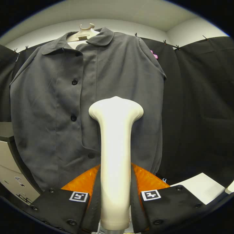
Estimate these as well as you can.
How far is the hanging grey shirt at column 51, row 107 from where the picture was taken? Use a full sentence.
The photo places the hanging grey shirt at column 51, row 107 at a depth of 22.7 centimeters.

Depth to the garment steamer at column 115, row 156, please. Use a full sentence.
In this image, the depth of the garment steamer at column 115, row 156 is roughly 11.2 centimeters.

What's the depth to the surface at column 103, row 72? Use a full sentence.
Measured from the camera, the surface at column 103, row 72 is 24.6 centimeters away.

